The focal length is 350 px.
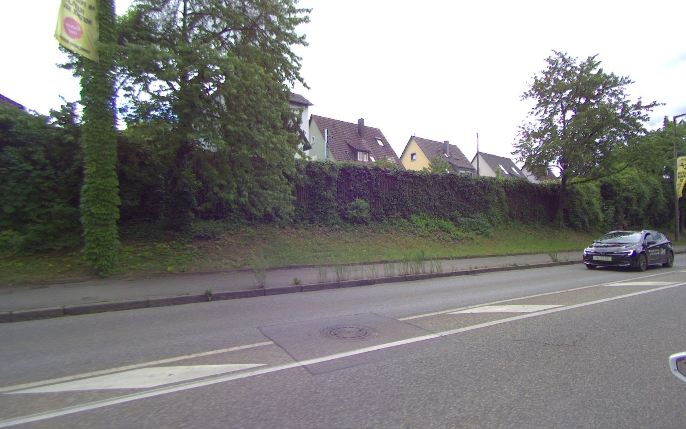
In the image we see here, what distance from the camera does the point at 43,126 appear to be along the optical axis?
9205mm

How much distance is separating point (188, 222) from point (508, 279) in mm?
10042

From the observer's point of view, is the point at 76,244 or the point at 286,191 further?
the point at 286,191

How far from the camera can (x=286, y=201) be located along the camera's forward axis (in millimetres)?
13280

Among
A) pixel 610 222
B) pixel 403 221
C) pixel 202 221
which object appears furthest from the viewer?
pixel 610 222

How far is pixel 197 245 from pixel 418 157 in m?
43.2

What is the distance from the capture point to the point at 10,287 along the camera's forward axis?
7096 millimetres

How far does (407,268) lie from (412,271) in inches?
6.6

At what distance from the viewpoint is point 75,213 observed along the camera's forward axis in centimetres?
1003

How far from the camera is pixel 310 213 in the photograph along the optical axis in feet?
52.0

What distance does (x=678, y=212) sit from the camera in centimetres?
3821

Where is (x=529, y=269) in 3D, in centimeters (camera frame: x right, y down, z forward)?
(630, 172, 1206)

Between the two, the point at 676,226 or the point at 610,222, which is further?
the point at 676,226

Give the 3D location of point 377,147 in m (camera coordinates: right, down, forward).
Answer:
(3.95, -8.25, 43.25)

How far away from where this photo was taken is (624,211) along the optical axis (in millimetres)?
28838

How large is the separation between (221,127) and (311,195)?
668 cm

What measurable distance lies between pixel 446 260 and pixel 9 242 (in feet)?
43.1

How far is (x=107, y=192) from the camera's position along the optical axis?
28.2 ft

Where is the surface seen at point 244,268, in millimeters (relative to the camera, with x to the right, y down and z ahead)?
(-2912, 1438, 10189)

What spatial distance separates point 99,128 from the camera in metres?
8.52

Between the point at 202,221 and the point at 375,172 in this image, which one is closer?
the point at 202,221

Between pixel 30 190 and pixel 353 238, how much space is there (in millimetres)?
10466

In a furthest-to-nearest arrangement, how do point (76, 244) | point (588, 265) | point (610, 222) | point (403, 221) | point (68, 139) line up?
point (610, 222) > point (403, 221) > point (588, 265) > point (68, 139) > point (76, 244)
